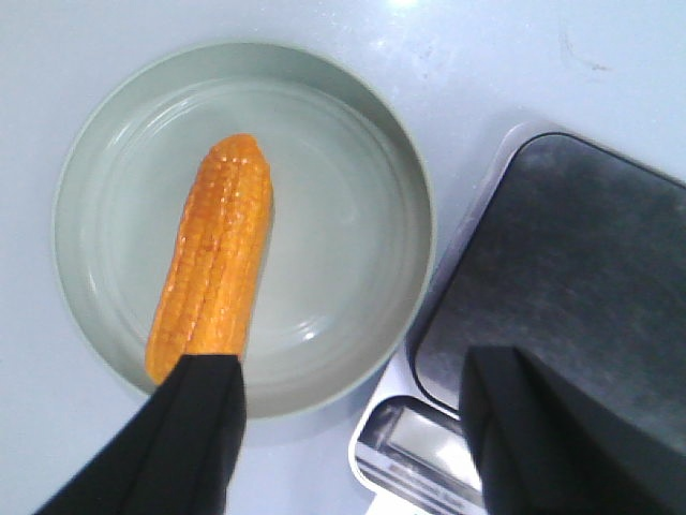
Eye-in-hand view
Input: Which would the camera see as farther away: the spot at 56,379 or the spot at 607,233?
A: the spot at 56,379
B: the spot at 607,233
Output: A
Input: Which would the camera see as farther away: the spot at 608,357 or the spot at 303,318?
A: the spot at 608,357
B: the spot at 303,318
Output: B
Input: Find the depth of the spot at 464,141.
A: 0.14 m
B: 0.29 m
C: 1.23 m
D: 0.59 m
Output: B
Input: Please tell me the depth of the spot at 34,263 as seen from the camera.
A: 0.21 m
B: 0.30 m
Output: B
